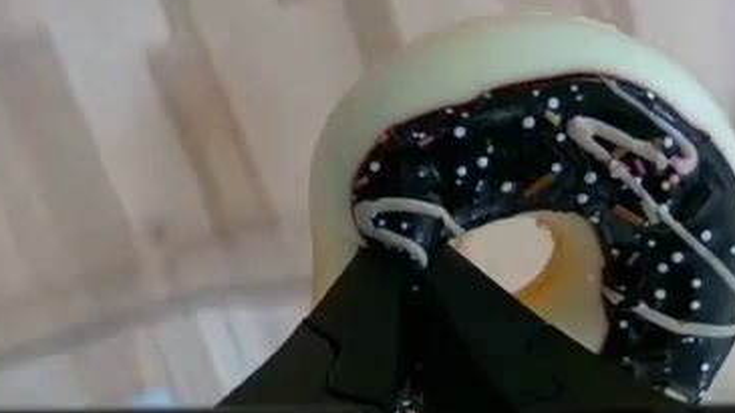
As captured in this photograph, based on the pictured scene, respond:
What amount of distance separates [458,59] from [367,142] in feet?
0.059

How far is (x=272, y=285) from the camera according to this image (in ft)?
0.916

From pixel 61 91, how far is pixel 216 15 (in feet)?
0.221

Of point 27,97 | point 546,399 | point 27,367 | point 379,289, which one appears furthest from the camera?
point 27,367

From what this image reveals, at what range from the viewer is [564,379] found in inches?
2.51

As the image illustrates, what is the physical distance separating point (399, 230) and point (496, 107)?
23 mm

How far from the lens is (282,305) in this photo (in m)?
0.281

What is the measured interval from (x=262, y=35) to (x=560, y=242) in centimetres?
17.9

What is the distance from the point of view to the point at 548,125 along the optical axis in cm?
9.4

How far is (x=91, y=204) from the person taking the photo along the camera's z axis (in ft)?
0.856

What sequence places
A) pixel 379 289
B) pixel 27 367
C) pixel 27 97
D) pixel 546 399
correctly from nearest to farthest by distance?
pixel 546 399 → pixel 379 289 → pixel 27 97 → pixel 27 367

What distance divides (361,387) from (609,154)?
5.6cm

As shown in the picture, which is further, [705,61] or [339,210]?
[705,61]

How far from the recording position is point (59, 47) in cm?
24.5

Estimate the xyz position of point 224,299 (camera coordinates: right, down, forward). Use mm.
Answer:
(-60, 39, 278)

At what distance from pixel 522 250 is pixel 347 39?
119 mm

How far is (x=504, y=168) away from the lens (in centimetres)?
9.6

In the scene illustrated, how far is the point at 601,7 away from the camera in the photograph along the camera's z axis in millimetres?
276

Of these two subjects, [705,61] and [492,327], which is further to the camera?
[705,61]

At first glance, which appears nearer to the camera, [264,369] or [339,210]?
[264,369]

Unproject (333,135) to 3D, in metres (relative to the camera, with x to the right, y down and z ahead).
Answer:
(-0.005, -0.011, 0.101)

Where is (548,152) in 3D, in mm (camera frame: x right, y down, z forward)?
(26, -8, 96)

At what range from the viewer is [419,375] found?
0.097m
